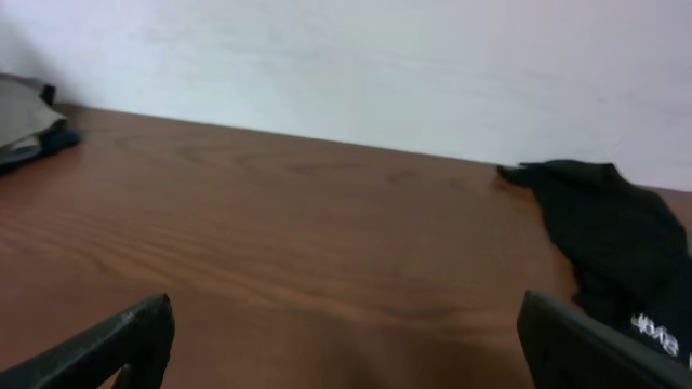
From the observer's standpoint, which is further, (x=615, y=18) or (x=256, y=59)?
(x=256, y=59)

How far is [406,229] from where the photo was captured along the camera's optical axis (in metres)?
0.435

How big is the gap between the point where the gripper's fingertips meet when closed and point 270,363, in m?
0.225

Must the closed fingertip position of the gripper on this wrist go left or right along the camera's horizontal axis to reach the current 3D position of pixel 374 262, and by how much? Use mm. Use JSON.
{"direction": "right", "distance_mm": 35}

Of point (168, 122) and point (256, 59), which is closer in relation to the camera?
point (256, 59)

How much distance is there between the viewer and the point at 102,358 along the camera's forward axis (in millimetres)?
69

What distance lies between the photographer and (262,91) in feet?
1.922

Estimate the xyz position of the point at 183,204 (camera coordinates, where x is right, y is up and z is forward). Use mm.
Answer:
(-203, -15, 446)

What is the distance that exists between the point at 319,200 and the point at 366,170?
4.25 inches

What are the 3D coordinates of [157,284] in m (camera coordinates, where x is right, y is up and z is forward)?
(-0.182, -0.090, 0.342)

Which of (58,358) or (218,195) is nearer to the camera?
(58,358)

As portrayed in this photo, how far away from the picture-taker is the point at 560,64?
1.569ft

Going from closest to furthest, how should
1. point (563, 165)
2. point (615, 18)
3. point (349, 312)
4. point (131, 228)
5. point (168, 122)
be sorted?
point (349, 312) → point (131, 228) → point (615, 18) → point (563, 165) → point (168, 122)

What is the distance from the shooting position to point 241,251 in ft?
1.268

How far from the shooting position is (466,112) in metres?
0.540

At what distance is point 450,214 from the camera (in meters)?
0.466

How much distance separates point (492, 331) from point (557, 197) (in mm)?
270

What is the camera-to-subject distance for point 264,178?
19.99 inches

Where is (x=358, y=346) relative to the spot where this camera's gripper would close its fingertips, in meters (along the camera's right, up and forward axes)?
(0.014, -0.098, 0.208)

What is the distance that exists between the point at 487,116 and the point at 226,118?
440 mm

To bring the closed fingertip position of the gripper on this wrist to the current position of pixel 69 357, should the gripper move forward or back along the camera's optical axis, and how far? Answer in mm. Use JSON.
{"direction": "back", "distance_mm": 33}

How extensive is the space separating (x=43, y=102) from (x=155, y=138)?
0.158 meters

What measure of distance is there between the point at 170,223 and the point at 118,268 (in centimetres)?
7.7

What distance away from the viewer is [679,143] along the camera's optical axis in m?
0.507

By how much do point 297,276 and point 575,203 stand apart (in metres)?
0.391

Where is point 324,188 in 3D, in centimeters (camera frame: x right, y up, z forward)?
(-2.5, 0.6, 49.7)

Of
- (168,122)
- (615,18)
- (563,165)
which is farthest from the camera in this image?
(168,122)
